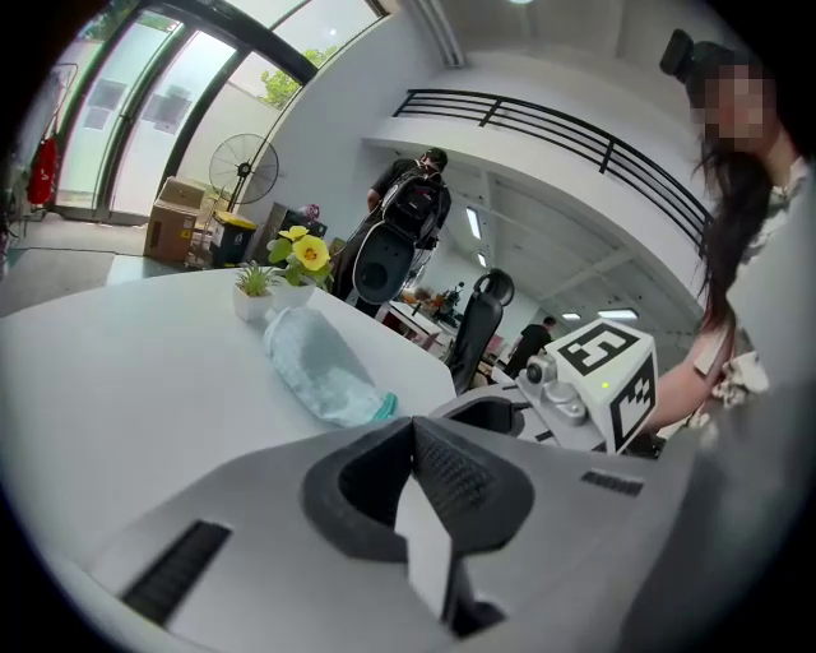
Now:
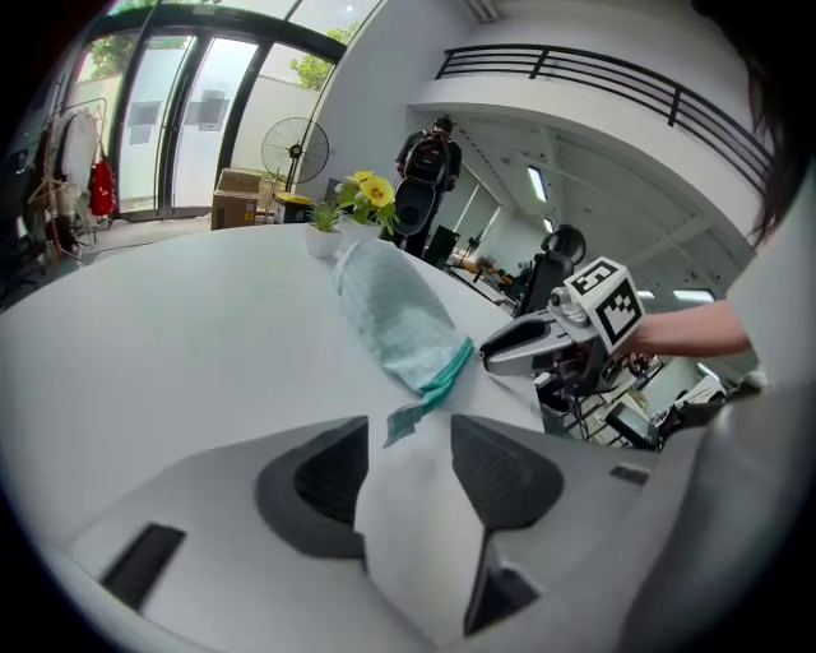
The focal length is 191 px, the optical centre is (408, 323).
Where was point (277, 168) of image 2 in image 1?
[222, 185]
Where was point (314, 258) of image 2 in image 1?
[242, 322]
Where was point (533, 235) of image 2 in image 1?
[467, 267]
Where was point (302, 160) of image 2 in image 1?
[250, 180]
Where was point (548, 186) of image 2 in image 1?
[483, 225]
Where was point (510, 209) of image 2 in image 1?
[448, 244]
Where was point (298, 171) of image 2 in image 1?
[244, 191]
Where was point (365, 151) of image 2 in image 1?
[314, 178]
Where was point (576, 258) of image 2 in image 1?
[505, 300]
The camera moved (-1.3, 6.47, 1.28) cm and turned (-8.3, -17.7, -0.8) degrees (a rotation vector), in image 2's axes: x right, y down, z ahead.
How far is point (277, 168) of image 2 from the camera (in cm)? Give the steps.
Match in image 1: (222, 185)
Lens distortion: too large to triangulate
Depth by eye ≈ 166.2 cm
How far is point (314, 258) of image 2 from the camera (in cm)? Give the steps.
Match in image 1: (242, 322)
Lens distortion: too large to triangulate
Depth by eye ≈ 29.5 cm
